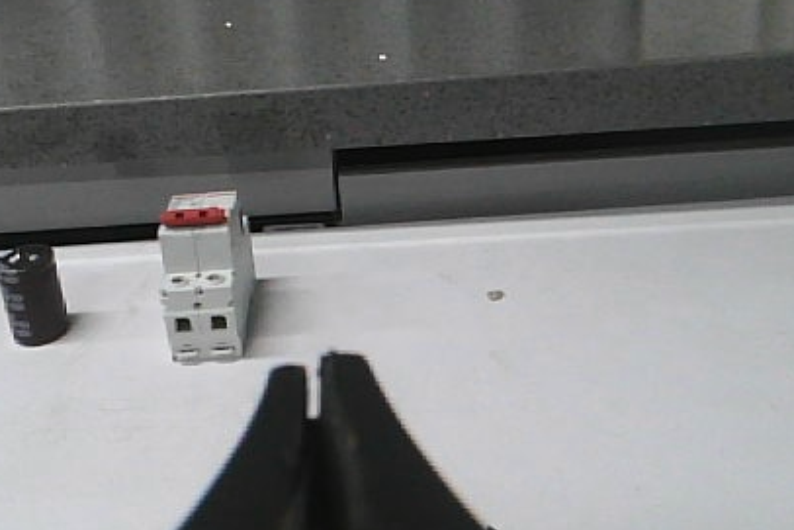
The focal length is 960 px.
In the real world, the longest dimension of the small black cylinder is about 52 mm.
